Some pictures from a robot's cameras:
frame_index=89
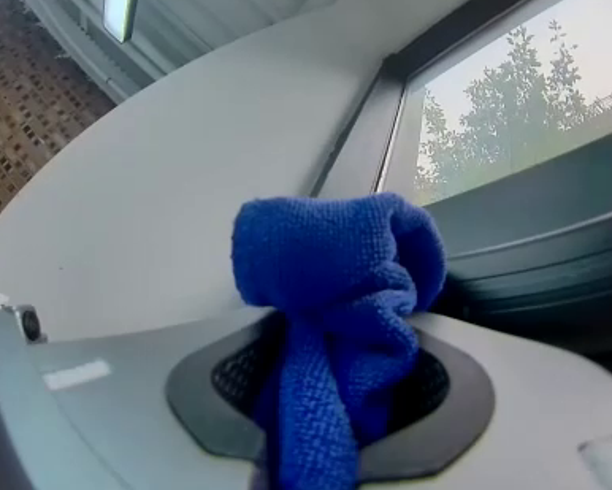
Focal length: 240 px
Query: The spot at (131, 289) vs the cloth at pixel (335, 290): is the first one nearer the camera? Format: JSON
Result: {"result": false}
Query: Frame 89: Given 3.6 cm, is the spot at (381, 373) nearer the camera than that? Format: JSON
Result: {"result": false}
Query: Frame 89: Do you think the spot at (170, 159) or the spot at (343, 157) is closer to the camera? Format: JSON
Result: {"result": "spot at (170, 159)"}
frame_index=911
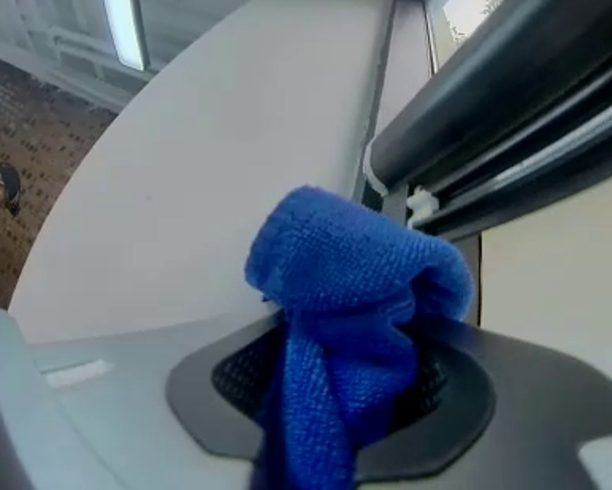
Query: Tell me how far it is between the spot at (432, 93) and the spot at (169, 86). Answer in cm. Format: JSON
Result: {"result_cm": 29.0}
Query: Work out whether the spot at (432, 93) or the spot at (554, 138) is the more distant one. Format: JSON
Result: {"result": "spot at (432, 93)"}
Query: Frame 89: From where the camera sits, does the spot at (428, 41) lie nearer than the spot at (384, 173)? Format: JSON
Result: {"result": false}
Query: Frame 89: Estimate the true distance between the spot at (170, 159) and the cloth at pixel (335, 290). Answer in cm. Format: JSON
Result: {"result_cm": 27.1}
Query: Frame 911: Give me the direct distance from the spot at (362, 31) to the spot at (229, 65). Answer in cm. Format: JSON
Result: {"result_cm": 33.0}
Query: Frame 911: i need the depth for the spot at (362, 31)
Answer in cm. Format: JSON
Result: {"result_cm": 36.9}
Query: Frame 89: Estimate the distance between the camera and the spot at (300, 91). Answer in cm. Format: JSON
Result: {"result_cm": 39.7}
